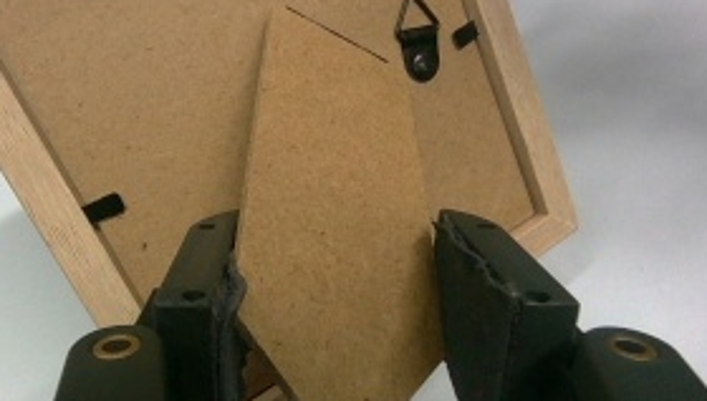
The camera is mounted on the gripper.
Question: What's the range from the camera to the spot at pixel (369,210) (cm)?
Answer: 9.2

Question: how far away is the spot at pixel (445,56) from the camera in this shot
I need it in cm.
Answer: 15.2

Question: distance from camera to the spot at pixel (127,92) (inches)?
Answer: 4.6

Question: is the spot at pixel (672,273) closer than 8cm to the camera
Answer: Nope

